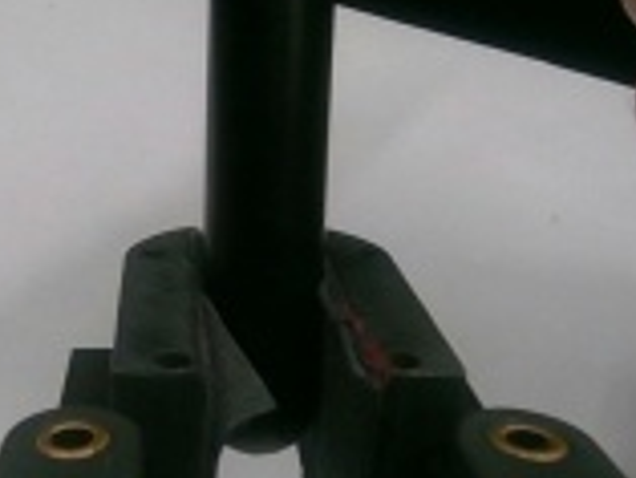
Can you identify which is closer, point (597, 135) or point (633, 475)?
point (633, 475)

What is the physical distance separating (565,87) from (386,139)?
143mm

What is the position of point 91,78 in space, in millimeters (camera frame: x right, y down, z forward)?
(-90, -64, 341)

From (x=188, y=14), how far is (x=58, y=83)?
11.5 cm

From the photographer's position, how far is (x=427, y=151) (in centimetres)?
34.9

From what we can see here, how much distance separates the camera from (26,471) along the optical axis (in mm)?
65

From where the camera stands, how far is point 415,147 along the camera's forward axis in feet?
1.15

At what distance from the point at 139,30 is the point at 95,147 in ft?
0.40

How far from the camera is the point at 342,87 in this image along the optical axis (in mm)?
391

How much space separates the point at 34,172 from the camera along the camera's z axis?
272mm

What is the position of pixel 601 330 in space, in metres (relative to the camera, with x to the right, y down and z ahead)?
(0.080, 0.027, 0.272)

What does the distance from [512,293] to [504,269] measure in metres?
0.01

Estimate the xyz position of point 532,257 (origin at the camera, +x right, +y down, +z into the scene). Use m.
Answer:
(0.067, 0.006, 0.298)

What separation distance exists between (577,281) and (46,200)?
0.17m

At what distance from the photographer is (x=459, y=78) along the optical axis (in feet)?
1.41

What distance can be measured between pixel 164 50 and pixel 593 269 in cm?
19.7

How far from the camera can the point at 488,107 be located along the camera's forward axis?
40.6 cm

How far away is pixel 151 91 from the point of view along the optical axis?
343 mm

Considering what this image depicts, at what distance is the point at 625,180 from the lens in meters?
0.37
